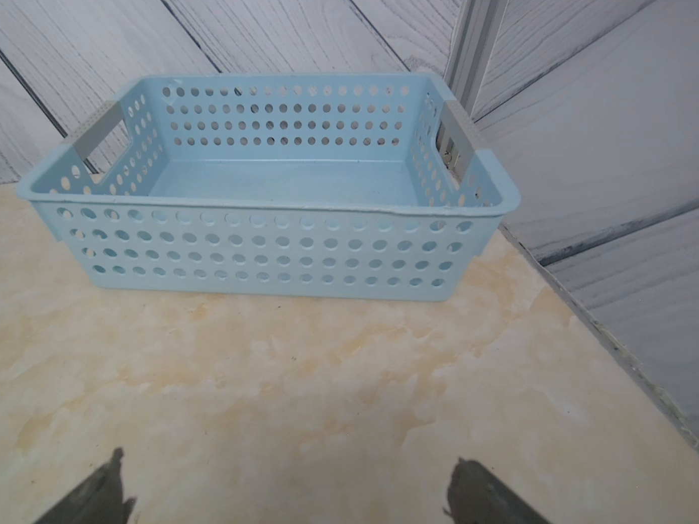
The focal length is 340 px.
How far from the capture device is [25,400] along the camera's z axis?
161 millimetres

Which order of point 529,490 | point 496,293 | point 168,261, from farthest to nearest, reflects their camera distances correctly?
point 496,293 > point 168,261 > point 529,490

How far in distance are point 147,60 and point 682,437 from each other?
1.516 ft

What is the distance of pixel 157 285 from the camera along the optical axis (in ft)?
0.705

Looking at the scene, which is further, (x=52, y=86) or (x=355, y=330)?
(x=52, y=86)

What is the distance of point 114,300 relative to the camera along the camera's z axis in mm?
213

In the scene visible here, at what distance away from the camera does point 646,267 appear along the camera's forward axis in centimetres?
28.0

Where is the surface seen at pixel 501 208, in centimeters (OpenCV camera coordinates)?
(7.7, -2.6, 19.4)

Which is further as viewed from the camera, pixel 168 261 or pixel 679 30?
pixel 679 30

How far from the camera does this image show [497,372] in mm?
212

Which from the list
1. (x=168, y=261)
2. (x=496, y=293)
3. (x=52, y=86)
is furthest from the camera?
(x=52, y=86)

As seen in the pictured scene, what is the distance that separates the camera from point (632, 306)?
28.7cm

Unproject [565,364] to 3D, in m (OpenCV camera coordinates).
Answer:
(0.124, 0.057, 0.222)

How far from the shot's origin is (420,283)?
22.7 centimetres

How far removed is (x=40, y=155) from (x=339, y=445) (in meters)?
0.411

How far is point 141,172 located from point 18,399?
201 mm

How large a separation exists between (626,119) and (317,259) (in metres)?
0.250

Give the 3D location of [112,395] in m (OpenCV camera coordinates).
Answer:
(-0.135, 0.071, 0.170)

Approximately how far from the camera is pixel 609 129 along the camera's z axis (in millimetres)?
299

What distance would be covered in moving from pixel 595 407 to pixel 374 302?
128 millimetres

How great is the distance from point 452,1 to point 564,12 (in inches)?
3.62

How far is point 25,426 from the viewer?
15.3 cm

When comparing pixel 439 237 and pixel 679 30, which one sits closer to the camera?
pixel 439 237
